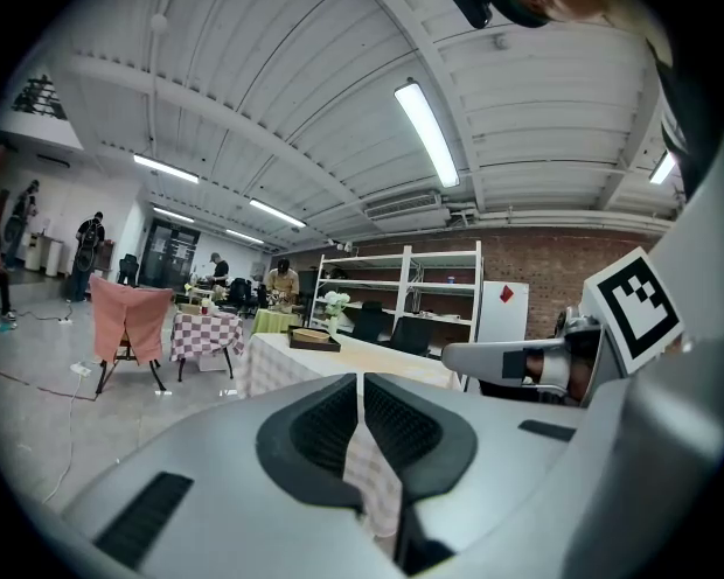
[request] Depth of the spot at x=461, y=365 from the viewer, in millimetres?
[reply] 125 millimetres
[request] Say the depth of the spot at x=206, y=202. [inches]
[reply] 128.7 inches
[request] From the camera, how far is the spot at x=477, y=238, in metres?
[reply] 2.508 metres
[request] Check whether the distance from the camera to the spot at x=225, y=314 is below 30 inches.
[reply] No
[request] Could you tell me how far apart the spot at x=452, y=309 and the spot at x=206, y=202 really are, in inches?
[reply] 232.3 inches
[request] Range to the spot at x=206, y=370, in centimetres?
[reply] 145.0 centimetres
